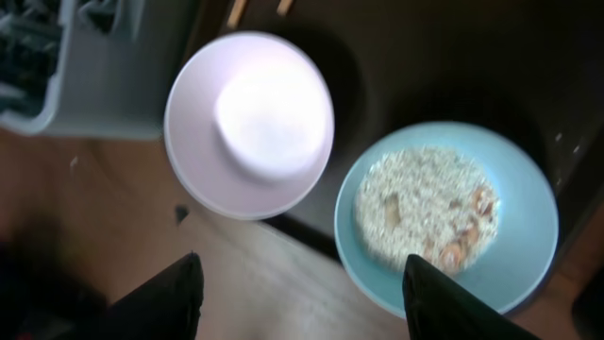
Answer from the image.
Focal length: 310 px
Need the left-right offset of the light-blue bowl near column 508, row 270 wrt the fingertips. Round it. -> right 5in
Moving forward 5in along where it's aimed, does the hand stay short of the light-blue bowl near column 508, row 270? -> no
